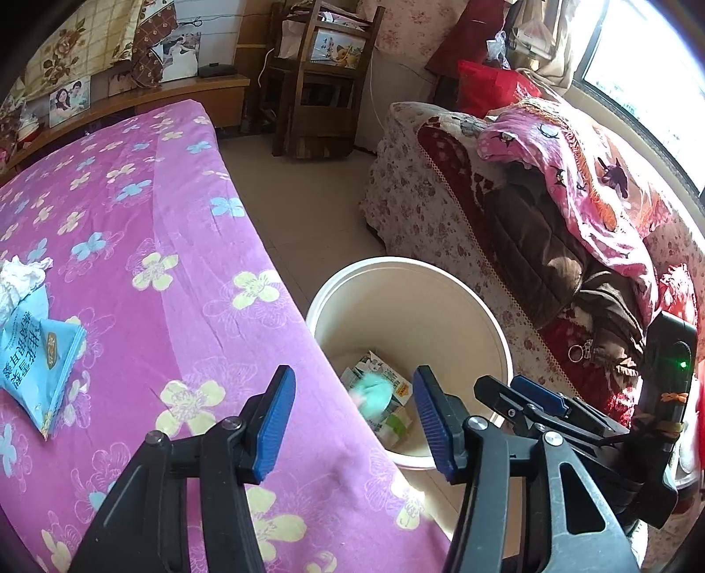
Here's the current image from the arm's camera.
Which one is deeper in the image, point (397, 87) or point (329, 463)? I'd go with point (397, 87).
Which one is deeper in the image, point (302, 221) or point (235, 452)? I'd go with point (302, 221).
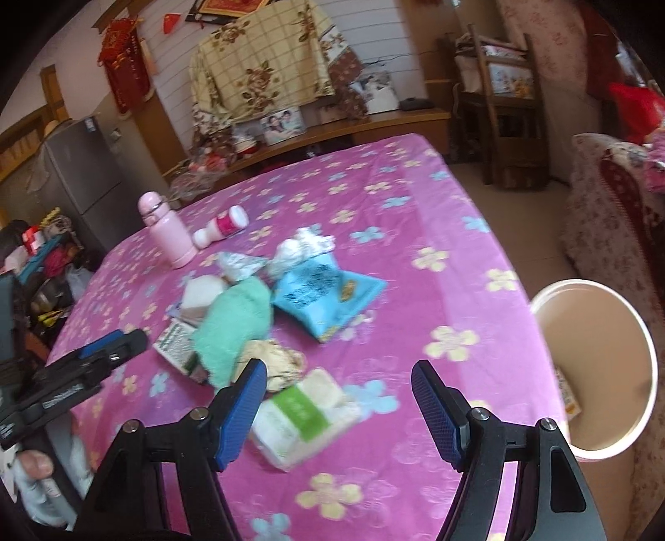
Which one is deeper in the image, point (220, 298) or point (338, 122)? I'd go with point (338, 122).
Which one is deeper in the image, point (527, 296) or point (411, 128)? I'd go with point (411, 128).
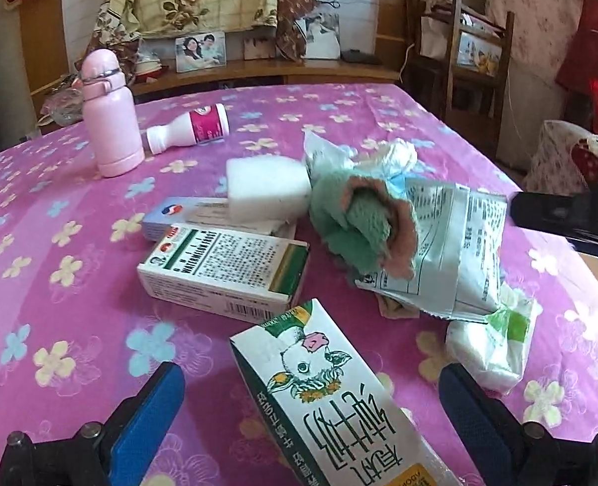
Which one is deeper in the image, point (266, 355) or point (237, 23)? I'd go with point (237, 23).
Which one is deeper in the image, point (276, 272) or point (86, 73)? I'd go with point (86, 73).
